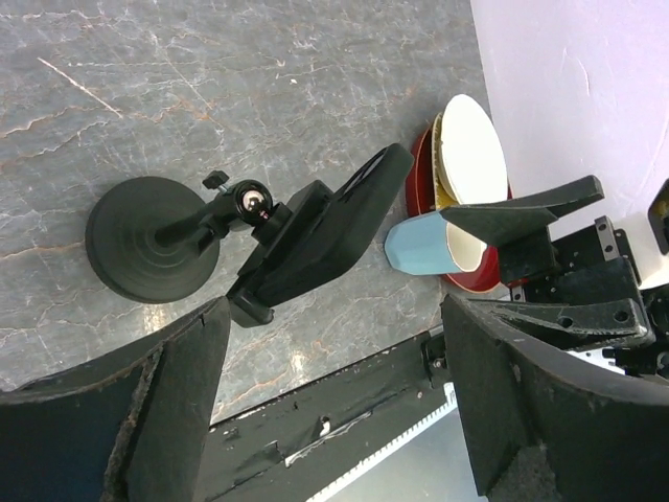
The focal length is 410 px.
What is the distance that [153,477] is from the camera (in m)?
0.088

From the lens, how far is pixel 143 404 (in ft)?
0.275

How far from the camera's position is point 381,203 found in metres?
0.170

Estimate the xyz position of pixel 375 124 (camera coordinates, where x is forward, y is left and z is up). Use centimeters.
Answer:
(58.3, -5.0, 18.1)

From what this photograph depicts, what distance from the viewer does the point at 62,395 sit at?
6.6cm

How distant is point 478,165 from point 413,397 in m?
0.381

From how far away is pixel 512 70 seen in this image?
82.2 centimetres

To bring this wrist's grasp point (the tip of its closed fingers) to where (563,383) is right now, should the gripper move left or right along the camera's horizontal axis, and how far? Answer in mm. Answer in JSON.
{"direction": "right", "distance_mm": 42}

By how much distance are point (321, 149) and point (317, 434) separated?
0.335m

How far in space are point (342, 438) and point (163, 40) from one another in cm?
46.3

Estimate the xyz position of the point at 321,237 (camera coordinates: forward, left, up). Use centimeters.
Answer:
(18.2, 0.8, 0.6)

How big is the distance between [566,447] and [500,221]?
29.9cm

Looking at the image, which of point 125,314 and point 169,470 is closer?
point 169,470

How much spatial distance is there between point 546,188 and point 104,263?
2.554 ft

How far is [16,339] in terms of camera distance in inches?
11.54

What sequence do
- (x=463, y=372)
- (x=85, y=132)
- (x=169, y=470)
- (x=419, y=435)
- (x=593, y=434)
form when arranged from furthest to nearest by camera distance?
(x=419, y=435) → (x=85, y=132) → (x=463, y=372) → (x=169, y=470) → (x=593, y=434)

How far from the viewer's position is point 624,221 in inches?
12.20

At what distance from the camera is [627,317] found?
26.2cm

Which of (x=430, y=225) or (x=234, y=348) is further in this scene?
(x=430, y=225)

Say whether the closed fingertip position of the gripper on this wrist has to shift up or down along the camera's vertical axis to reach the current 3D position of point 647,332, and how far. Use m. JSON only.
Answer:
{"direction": "down", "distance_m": 0.032}

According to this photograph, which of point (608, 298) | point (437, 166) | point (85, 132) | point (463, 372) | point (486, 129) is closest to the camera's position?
point (463, 372)

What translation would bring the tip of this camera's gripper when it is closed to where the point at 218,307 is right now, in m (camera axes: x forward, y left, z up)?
(-0.015, 0.038, 0.000)

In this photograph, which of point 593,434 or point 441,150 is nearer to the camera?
point 593,434

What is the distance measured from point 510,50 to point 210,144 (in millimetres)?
694

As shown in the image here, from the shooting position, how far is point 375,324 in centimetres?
53.7

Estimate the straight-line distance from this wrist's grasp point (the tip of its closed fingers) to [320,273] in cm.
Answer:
2.2

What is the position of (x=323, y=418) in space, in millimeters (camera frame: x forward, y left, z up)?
(462, 19, -188)
